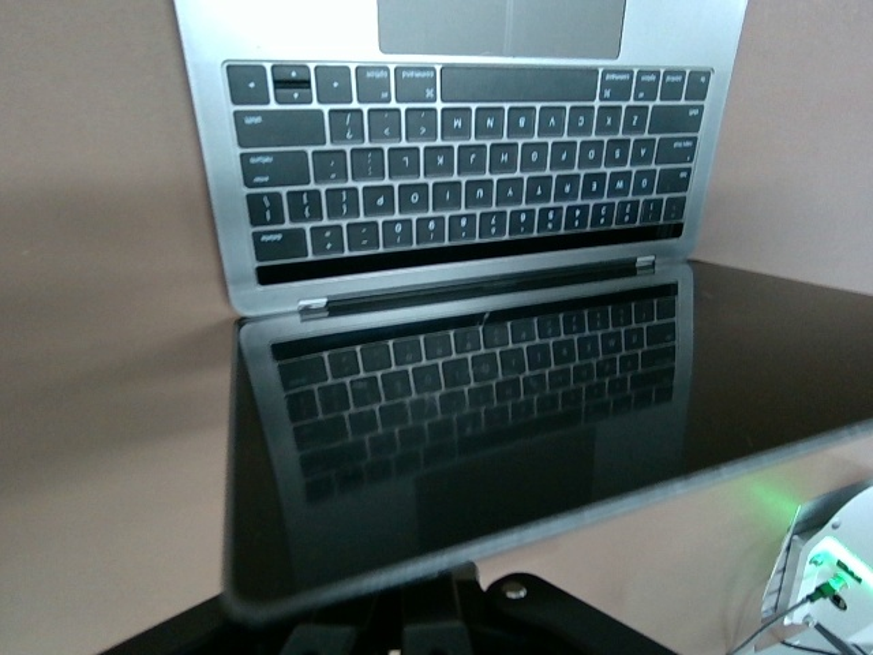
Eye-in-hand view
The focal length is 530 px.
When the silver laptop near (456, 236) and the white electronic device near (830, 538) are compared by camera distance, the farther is the white electronic device.
